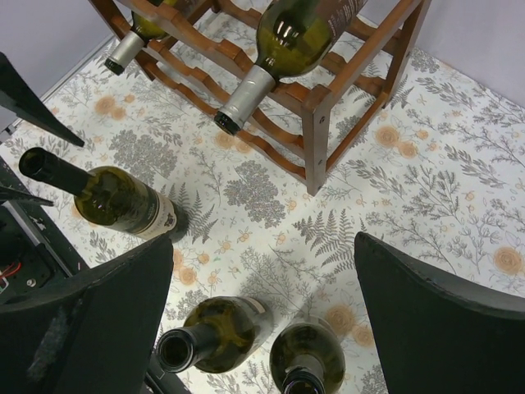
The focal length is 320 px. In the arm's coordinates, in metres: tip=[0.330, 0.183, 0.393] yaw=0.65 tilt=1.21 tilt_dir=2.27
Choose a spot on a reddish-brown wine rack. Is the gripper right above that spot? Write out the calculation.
Reddish-brown wine rack: pixel (312, 104)
Spot straight below the gripper: (299, 292)
Error right in the image ≈ 0.031 m
Error up in the image ≈ 0.148 m
Image right, in the arm's axes = (cos(yaw), sin(yaw)) = (cos(0.65), sin(0.65)) = (0.796, 0.605)
Image up, in the arm's axes = (-sin(yaw), cos(yaw)) = (-0.605, 0.796)
Move = error right × image right + error up × image up = 0.031 × (0.796, 0.605) + 0.148 × (-0.605, 0.796) = (-0.065, 0.137) m
Target = tip + move = (0.330, 0.183) + (-0.065, 0.137) = (0.265, 0.320) m
Length of the move = √((-0.065)² + 0.137²) = 0.152 m
Lined up (within 0.02 m)? 0.152 ≥ 0.02, so no
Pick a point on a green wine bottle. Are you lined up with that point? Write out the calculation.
Green wine bottle: pixel (298, 32)
Spot straight below the gripper: (299, 292)
Error right in the image ≈ 0.021 m
Error up in the image ≈ 0.215 m
Image right, in the arm's axes = (cos(yaw), sin(yaw)) = (cos(0.65), sin(0.65)) = (0.796, 0.605)
Image up, in the arm's axes = (-sin(yaw), cos(yaw)) = (-0.605, 0.796)
Move = error right × image right + error up × image up = 0.021 × (0.796, 0.605) + 0.215 × (-0.605, 0.796) = (-0.113, 0.184) m
Target = tip + move = (0.330, 0.183) + (-0.113, 0.184) = (0.217, 0.367) m
Length of the move = √((-0.113)² + 0.184²) = 0.216 m
Lined up (within 0.02 m)? 0.216 ≥ 0.02, so no
